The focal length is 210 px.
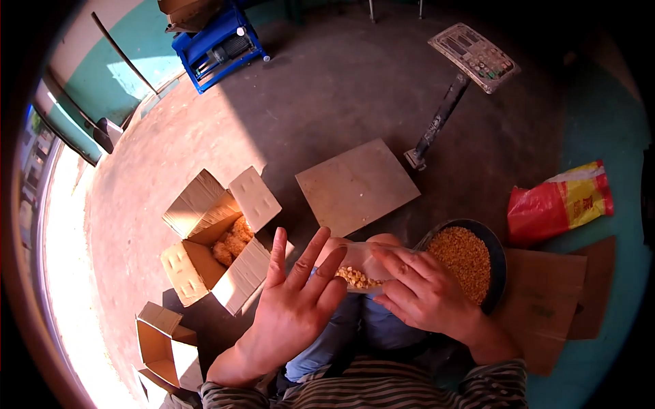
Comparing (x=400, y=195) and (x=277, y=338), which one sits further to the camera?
(x=400, y=195)

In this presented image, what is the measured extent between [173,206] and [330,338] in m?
0.671

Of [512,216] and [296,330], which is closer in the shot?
[296,330]

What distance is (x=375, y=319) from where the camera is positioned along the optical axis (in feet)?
1.224

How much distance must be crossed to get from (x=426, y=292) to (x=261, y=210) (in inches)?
22.56

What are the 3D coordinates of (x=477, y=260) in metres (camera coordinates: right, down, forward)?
(0.456, 0.203, 0.563)

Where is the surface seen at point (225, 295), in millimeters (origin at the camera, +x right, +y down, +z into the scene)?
(-370, 316, 556)

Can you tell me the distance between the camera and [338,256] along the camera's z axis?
0.232 m

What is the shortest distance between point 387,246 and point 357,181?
1.972 feet

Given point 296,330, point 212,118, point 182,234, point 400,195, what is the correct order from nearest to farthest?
point 296,330 < point 182,234 < point 400,195 < point 212,118

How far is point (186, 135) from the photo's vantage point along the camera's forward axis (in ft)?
3.535

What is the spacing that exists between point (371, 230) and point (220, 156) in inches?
34.87

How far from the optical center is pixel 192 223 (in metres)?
0.632

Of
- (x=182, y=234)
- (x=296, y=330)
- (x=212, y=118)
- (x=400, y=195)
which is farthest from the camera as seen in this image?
(x=212, y=118)

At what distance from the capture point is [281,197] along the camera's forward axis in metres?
0.908

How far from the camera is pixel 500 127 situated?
110.8cm

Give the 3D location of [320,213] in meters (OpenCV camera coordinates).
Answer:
(-0.070, 0.056, 0.792)

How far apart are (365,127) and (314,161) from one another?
32.3 cm

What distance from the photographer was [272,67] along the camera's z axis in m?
1.324

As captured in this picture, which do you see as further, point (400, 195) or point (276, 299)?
point (400, 195)

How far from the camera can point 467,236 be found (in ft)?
1.865

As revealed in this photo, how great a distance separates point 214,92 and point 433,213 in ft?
5.553

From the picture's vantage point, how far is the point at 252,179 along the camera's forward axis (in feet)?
2.284
